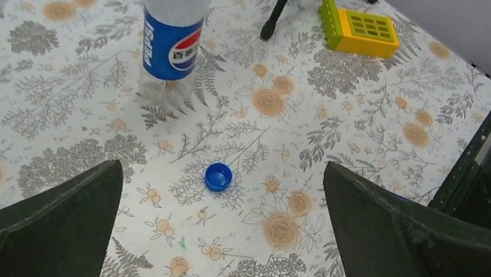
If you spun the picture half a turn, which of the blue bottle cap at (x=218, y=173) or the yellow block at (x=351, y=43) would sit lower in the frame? The yellow block.
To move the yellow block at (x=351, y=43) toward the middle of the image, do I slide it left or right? Left.
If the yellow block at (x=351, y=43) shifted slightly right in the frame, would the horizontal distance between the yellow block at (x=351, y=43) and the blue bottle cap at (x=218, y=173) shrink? No.
